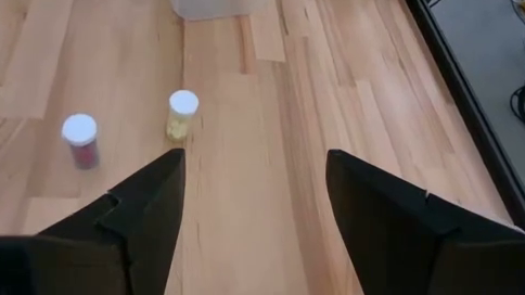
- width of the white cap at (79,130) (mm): 26
